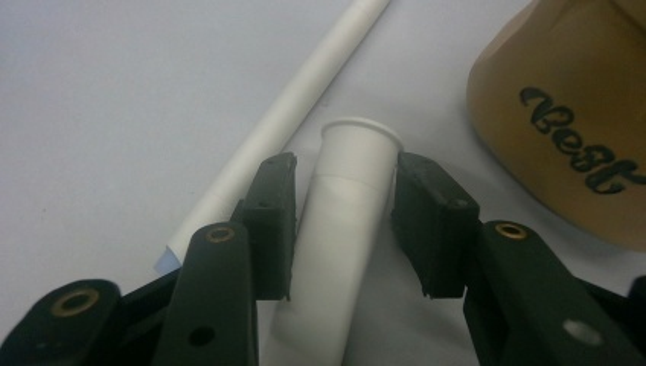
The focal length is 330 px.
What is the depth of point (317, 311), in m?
0.071
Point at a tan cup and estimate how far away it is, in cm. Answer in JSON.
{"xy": [566, 99], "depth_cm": 7.5}
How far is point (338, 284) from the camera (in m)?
0.074
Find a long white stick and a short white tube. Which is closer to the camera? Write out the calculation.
Long white stick: at (305, 99), depth ~ 11.9 cm
Short white tube: at (358, 145), depth ~ 8.1 cm
Depths: 8.1 < 11.9
Closer to the camera: short white tube
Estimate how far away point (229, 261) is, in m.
0.060
